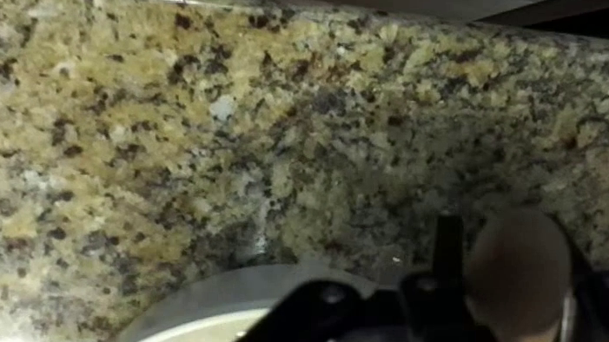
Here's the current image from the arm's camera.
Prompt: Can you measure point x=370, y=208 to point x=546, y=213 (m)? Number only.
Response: 0.099

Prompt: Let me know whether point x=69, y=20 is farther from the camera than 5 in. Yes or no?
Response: Yes.

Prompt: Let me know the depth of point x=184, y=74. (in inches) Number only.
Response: 12.7

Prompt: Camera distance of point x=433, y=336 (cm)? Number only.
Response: 10.2

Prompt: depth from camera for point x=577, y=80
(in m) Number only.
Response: 0.331

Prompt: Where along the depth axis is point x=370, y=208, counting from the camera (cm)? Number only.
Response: 33.5

